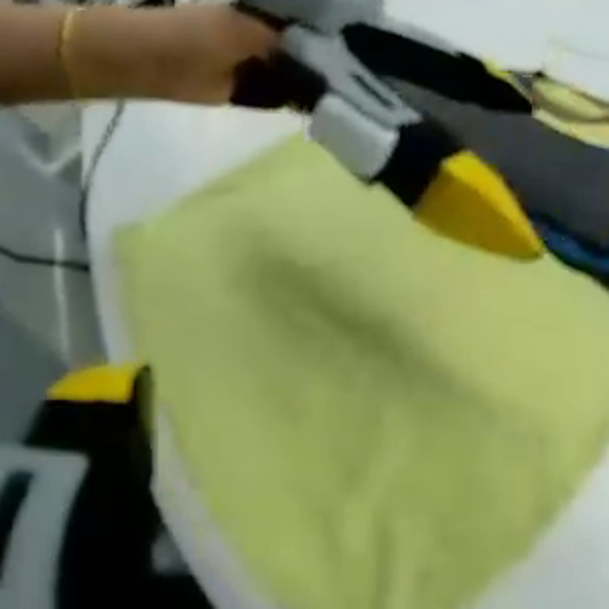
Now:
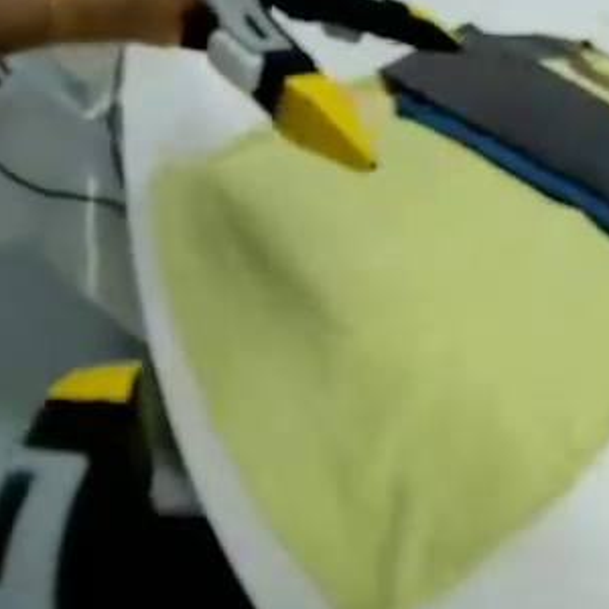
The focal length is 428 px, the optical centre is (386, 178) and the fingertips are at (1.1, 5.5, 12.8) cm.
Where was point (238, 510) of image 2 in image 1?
[223, 564]
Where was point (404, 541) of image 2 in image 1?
[395, 570]
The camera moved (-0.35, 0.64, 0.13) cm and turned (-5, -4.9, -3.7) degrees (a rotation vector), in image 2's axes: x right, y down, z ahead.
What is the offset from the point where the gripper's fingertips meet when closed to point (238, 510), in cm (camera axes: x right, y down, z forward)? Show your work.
In image 1: (223, 564)
Lens distortion: too large to triangulate
Depth ~ 14.2 cm
Right of the camera ~ -6.7 cm
Down from the camera ~ 15.1 cm
Offset = (right, down, depth) - fingertips = (-6.7, 15.1, 14.2) - (1.1, 5.5, 12.8) = (-7.8, 9.6, 1.4) cm
Is that point where the fingertips would close? no
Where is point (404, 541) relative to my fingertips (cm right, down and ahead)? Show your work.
In image 1: (395, 570)
Lens distortion: too large to triangulate
Depth ~ 12.6 cm
Right of the camera ~ 0.7 cm
Down from the camera ~ 14.6 cm
Offset = (right, down, depth) - fingertips = (0.7, 14.6, 12.6) - (1.1, 5.5, 12.8) = (-0.4, 9.1, -0.2) cm
Is that point where the fingertips would close? no
